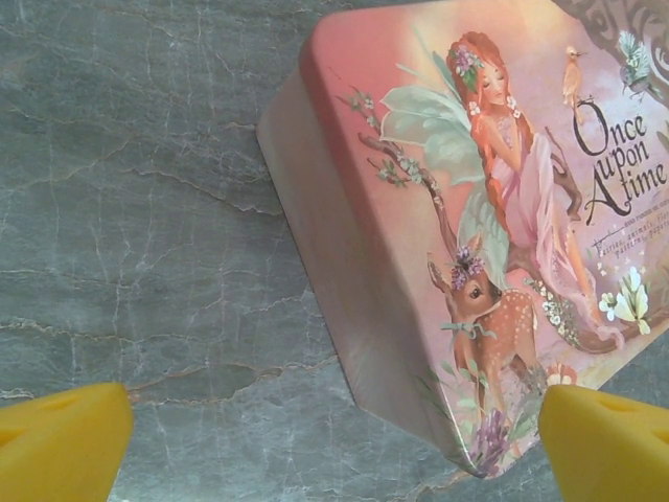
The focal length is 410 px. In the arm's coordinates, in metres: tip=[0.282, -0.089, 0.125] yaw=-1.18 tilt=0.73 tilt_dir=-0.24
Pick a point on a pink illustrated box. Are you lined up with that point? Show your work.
Pink illustrated box: pixel (465, 152)
Where the gripper would land if lowered vertically: (225, 351)
Offset right in the image ~ 0.073 m
Offset up in the image ~ 0.079 m
Image right, in the arm's axes = (cos(yaw), sin(yaw)) = (cos(-1.18), sin(-1.18)) = (0.381, -0.925)
Image up, in the arm's axes = (-sin(yaw), cos(yaw)) = (0.925, 0.381)
Move = offset right * image right + offset up * image up = 0.073 * (0.381, -0.925) + 0.079 * (0.925, 0.381) = (0.101, -0.037) m
Target = tip + move = (0.282, -0.089) + (0.101, -0.037) = (0.383, -0.126) m
Length of the move = sqrt(0.101**2 + (-0.037)**2) = 0.108 m
Lined up (within 0.02 m)? 0.108 >= 0.02, so no
